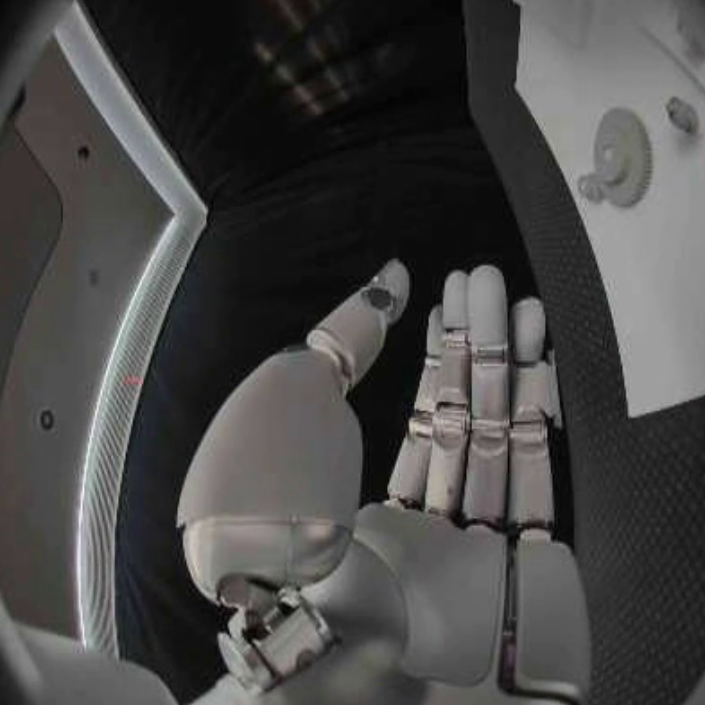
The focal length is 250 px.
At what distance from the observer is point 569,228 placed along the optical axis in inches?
7.25

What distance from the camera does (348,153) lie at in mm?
1102

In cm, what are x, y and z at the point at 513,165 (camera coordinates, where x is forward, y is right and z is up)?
(28.8, 24.3, 23.7)

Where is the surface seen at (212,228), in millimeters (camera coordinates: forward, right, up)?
(1482, -970, 682)

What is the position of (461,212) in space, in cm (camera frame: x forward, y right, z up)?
(75.3, 37.2, 39.7)

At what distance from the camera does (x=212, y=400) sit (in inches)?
38.25

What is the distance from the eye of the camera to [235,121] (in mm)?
1087

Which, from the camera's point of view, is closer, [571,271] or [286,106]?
[571,271]

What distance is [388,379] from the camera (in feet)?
2.080

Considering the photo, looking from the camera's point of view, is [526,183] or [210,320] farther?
[210,320]

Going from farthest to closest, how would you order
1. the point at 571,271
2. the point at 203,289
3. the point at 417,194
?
the point at 203,289, the point at 417,194, the point at 571,271

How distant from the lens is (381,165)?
978mm

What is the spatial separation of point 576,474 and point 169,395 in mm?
1591

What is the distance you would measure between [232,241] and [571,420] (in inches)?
61.29

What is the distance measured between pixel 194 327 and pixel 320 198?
855 mm

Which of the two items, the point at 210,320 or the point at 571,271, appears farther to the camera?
the point at 210,320

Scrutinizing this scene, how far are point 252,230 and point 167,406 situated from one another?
2.916ft

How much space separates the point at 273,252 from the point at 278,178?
509 mm

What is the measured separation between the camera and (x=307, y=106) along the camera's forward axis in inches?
39.71

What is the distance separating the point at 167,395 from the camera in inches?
45.54

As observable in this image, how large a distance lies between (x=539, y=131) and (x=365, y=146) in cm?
108.3

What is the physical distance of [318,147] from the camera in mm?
1165

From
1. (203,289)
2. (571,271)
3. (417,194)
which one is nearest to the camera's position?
(571,271)
